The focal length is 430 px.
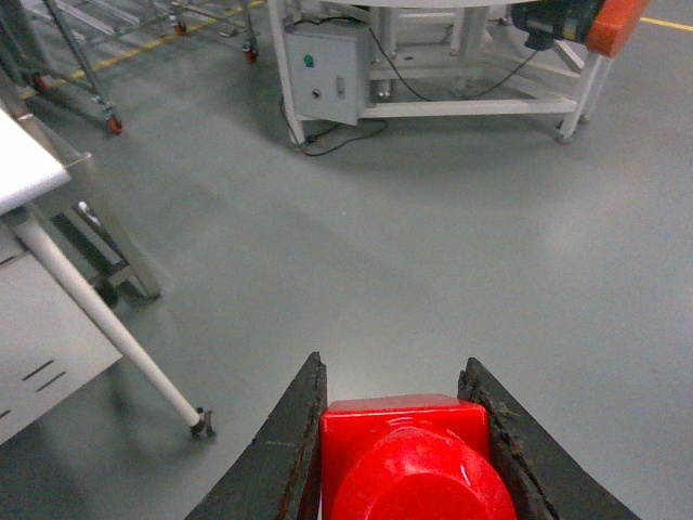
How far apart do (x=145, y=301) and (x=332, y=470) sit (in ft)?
4.72

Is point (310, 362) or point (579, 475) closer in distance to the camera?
point (579, 475)

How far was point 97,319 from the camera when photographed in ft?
2.44

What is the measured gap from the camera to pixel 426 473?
6.4 centimetres

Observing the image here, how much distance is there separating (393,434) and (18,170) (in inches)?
27.34

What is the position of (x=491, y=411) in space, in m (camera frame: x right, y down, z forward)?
(0.025, 0.026, 0.078)

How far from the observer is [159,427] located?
109.0 centimetres

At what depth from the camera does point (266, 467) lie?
66 mm

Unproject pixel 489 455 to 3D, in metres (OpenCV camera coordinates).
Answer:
(0.023, 0.031, 0.072)

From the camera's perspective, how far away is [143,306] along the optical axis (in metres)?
1.35

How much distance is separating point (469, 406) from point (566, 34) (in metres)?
1.81

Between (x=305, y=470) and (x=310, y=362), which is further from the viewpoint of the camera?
(x=310, y=362)

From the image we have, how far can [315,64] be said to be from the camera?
5.188 ft

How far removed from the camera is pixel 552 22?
4.895 ft

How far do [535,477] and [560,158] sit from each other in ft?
6.06

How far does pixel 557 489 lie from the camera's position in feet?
0.21

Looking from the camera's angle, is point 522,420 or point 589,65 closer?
point 522,420

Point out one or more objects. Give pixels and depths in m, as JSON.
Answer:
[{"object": "red block", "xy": [410, 456], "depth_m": 0.067}]
